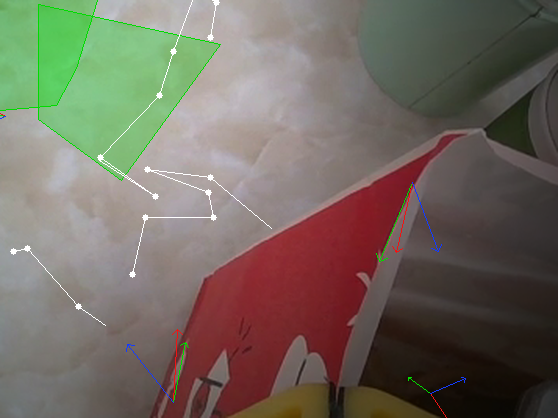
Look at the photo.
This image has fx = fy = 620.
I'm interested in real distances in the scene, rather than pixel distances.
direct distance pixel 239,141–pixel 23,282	141 millimetres.
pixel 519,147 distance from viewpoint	325 millimetres.
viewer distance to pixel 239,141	371 millimetres.
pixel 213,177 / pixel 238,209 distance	24 millimetres.
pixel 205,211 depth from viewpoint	358 millimetres.
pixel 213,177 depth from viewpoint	363 millimetres.
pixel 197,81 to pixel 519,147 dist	190 millimetres.
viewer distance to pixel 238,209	363 millimetres.
